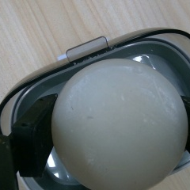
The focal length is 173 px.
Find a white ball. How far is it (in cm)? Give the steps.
Location: (119, 126)
Edge pixels: (51, 124), (187, 124)
Size in the image = 187 - 51 = 136 px
True size: about 6.3 cm
Distance = focal length * true size / size in the image = 173 * 6.3 / 136 = 8.0 cm
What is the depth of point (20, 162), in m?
0.069
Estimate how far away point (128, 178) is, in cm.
7.4
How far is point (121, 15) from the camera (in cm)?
15.0
